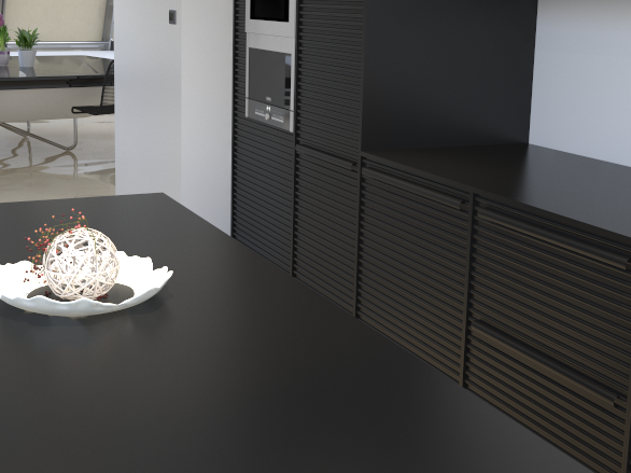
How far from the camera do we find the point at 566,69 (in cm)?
379

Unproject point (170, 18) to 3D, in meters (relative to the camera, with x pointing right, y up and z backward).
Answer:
(-0.75, 1.12, -4.86)

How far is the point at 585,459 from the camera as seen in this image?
2.70 metres

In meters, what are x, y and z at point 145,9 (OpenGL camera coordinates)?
(-0.95, 1.28, -5.32)

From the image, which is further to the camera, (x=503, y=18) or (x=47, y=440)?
(x=503, y=18)

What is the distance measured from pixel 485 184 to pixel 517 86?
1033 mm

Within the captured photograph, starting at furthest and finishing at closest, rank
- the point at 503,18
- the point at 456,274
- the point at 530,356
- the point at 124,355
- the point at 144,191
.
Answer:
the point at 144,191 → the point at 503,18 → the point at 456,274 → the point at 530,356 → the point at 124,355

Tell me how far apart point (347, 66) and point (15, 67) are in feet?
18.4

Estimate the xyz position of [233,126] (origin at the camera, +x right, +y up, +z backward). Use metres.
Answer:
(-0.43, 0.57, -4.95)

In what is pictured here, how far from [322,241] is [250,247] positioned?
2.84 ft

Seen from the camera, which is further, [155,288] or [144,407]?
[155,288]

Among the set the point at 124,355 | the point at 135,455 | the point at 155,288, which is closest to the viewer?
the point at 135,455

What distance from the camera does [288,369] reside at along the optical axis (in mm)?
1522

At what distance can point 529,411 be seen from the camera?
290cm

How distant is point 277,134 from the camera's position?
447 centimetres

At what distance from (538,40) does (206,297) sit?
2540 millimetres

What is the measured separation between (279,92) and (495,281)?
176 centimetres

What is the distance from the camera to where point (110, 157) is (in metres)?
8.50

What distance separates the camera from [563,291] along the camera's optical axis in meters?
2.70

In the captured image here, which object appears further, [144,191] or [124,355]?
[144,191]

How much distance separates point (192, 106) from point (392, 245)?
1726 millimetres

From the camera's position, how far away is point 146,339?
163 centimetres

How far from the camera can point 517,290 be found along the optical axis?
290 centimetres
